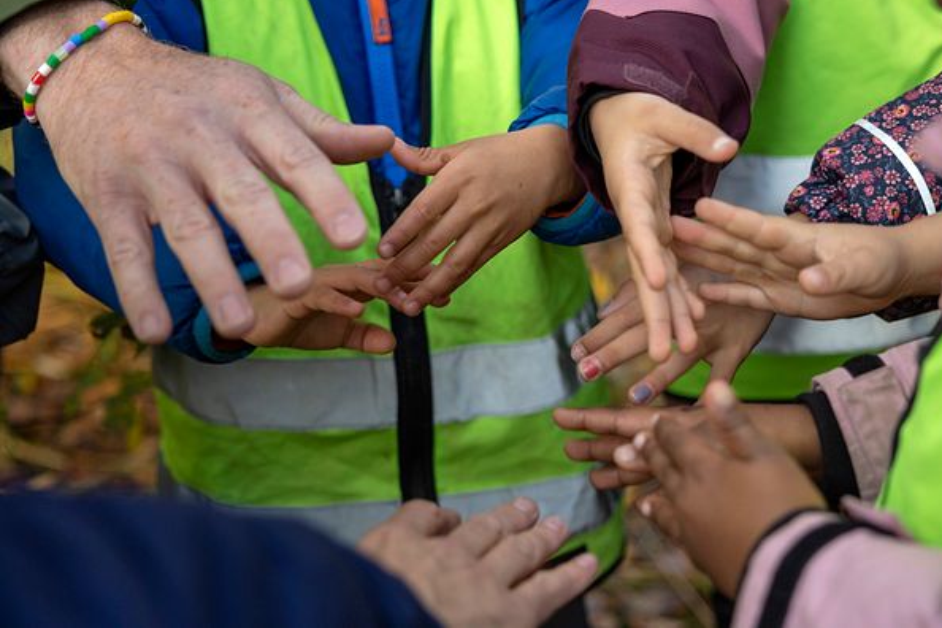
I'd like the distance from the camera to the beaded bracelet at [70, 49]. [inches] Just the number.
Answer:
30.9
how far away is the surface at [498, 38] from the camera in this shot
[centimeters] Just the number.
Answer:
86.2
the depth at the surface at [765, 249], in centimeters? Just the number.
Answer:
79.0
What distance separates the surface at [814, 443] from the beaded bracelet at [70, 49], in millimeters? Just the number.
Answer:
362
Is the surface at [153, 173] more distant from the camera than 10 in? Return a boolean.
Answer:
true
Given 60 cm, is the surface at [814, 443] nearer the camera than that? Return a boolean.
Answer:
false
